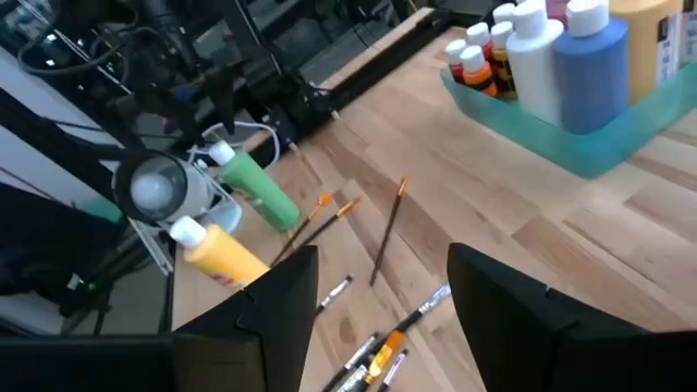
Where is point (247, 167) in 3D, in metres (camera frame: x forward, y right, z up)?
(0.484, -0.149, 0.039)

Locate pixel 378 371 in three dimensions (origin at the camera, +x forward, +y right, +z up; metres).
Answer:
(0.329, 0.021, -0.165)

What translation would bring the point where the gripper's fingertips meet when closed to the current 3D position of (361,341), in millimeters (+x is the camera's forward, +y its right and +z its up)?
(255, -6, -132)

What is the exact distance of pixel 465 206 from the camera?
412 millimetres

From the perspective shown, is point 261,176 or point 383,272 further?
point 261,176

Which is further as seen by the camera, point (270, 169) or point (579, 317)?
point (270, 169)

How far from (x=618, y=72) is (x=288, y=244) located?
434mm

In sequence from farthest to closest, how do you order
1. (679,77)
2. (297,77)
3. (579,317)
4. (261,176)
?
(297,77) > (261,176) > (679,77) > (579,317)

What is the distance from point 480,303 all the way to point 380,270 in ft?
1.094

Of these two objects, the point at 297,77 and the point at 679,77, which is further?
the point at 297,77

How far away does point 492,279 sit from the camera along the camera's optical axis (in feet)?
0.259

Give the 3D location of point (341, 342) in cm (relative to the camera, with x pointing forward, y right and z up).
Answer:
(37.4, -1.6, -15.6)

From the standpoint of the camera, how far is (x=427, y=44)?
736mm

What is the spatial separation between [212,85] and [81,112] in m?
3.527

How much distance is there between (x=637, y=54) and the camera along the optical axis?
0.973ft

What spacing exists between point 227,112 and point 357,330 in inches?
12.44

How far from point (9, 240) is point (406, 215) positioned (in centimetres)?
298.6

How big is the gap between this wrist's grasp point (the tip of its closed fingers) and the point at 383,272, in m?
0.306

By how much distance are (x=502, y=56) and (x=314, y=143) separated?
37.5 centimetres

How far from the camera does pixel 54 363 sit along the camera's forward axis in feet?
0.114

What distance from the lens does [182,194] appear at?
1.745 feet

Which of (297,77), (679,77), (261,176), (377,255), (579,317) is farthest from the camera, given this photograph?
(297,77)

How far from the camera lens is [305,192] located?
598 millimetres

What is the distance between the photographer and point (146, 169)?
1.806 feet

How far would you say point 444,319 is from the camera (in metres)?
0.336

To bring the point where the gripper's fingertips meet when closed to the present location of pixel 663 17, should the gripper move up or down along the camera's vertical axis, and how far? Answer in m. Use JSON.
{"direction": "up", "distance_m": 0.160}

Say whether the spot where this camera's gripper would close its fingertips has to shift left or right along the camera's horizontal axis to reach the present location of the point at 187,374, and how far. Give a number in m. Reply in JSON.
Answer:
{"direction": "left", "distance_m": 0.028}
